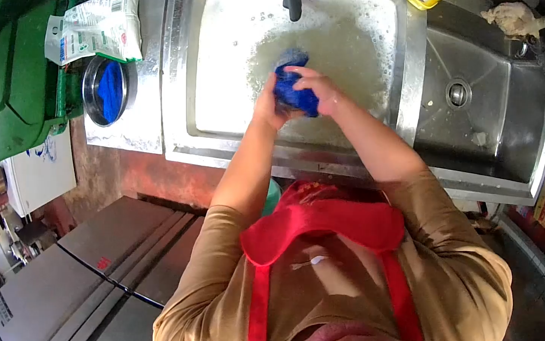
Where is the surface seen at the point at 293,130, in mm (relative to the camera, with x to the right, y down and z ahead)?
(54, -101, 579)

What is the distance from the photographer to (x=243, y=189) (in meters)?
0.370

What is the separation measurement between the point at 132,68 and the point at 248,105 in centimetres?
34.7

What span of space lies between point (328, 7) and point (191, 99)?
0.421m

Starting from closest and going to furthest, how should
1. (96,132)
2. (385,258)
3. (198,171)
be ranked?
(385,258) < (96,132) < (198,171)

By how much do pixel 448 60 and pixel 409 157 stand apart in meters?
0.510

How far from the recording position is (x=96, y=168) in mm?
1594

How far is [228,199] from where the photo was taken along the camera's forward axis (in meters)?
0.364

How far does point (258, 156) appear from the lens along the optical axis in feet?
1.327

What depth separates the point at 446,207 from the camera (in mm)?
234

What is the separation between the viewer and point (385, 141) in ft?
1.146

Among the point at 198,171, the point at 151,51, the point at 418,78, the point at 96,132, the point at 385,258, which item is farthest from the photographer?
the point at 198,171

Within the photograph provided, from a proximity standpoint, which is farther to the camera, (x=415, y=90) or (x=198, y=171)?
(x=198, y=171)

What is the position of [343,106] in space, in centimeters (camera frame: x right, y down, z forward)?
(12.9, -11.5, 39.7)

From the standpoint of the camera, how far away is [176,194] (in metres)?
1.486

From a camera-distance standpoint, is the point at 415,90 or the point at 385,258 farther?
the point at 415,90

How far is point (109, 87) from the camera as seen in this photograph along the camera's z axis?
1.534 feet

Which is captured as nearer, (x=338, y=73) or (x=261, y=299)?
(x=261, y=299)

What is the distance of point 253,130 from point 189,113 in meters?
0.238

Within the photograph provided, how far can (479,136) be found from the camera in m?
0.558

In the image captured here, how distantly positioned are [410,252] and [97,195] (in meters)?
2.201

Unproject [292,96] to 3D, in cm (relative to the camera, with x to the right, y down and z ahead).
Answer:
(4.0, -15.1, 46.0)

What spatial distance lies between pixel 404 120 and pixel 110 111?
28.54 inches
